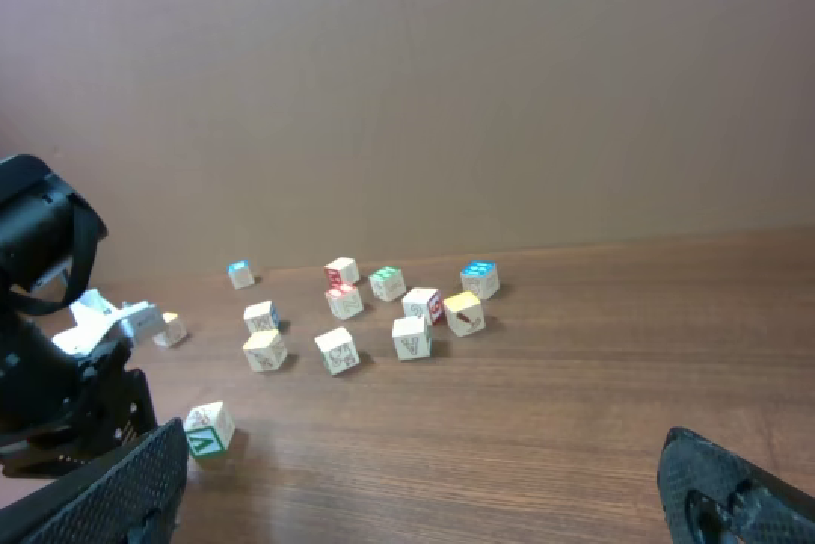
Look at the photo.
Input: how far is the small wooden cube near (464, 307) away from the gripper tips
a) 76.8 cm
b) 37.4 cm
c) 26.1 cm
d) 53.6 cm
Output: b
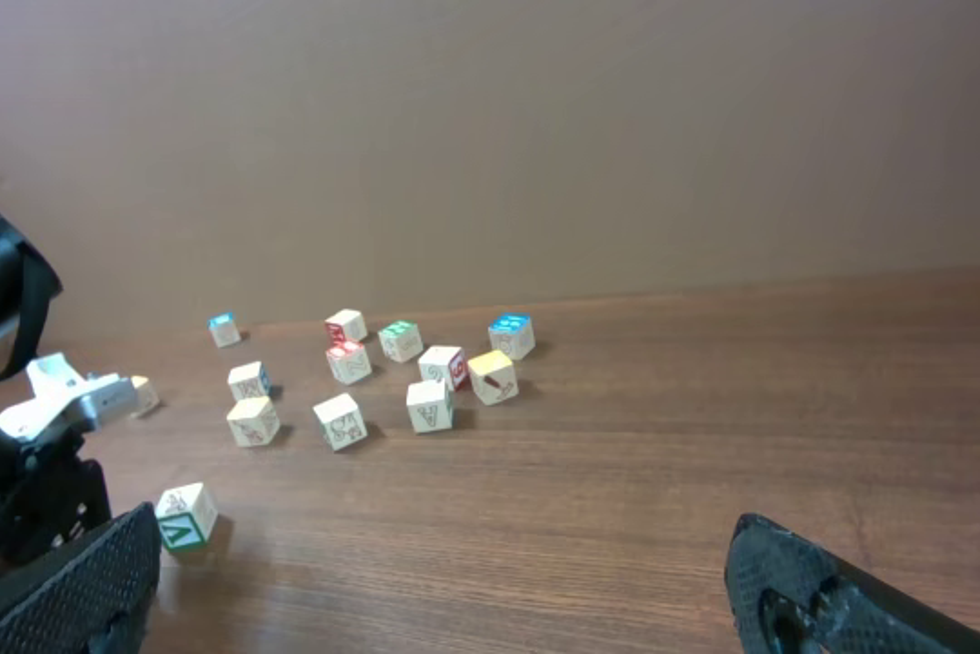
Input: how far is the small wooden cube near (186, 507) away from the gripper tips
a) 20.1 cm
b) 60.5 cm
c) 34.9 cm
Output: c
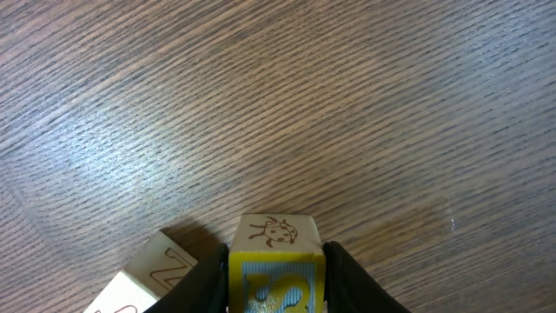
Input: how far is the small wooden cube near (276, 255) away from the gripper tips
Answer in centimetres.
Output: 1.2 cm
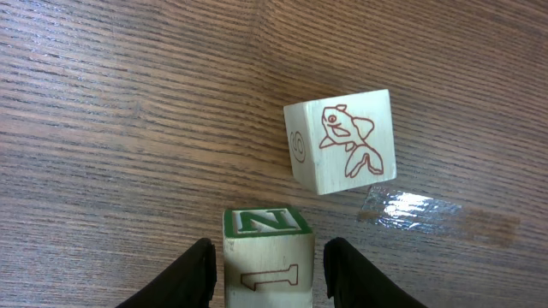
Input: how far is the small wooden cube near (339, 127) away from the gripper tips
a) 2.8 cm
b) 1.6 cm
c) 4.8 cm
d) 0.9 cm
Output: c
